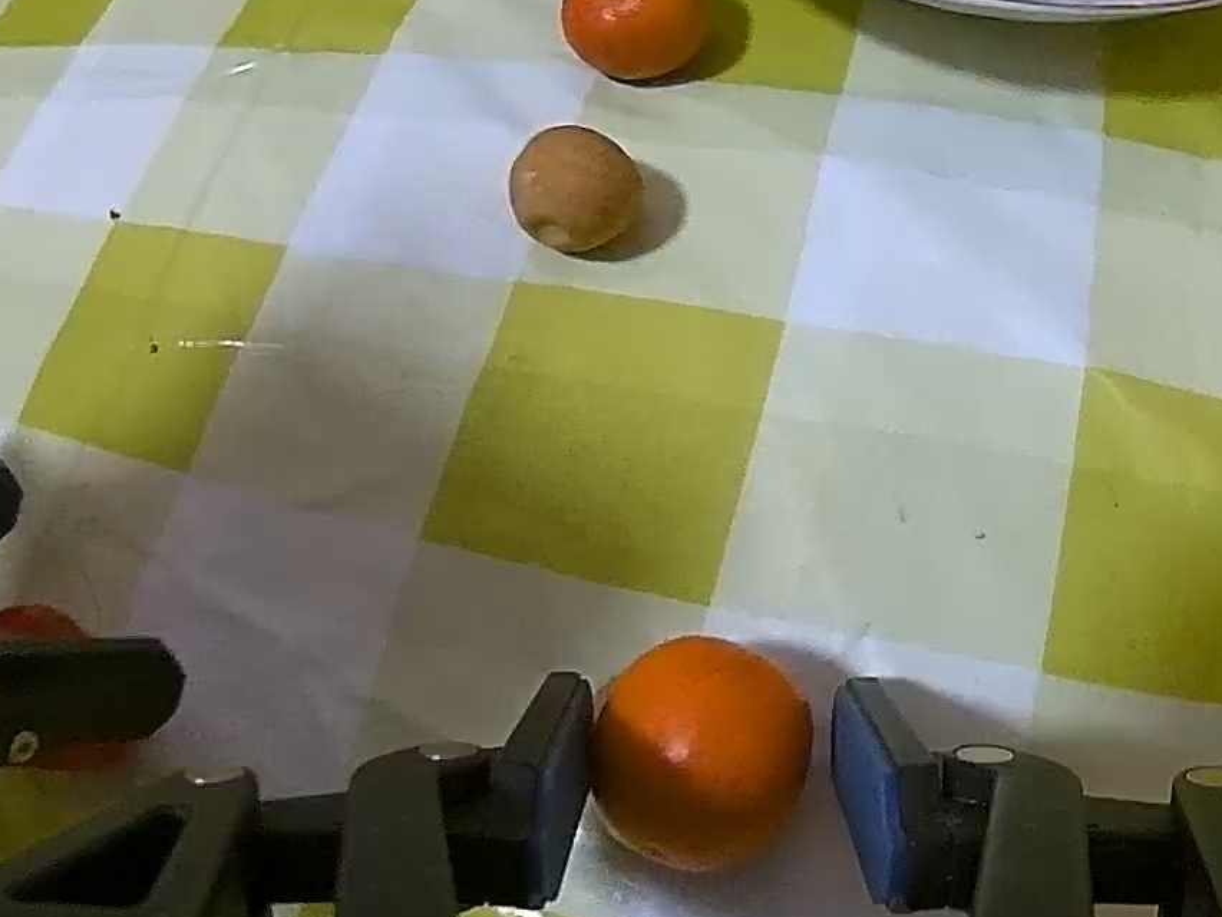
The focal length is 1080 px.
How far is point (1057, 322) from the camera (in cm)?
19.5
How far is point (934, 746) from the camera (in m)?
0.168
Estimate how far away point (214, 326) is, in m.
0.220
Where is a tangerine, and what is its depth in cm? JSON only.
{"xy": [703, 736], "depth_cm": 13.1}
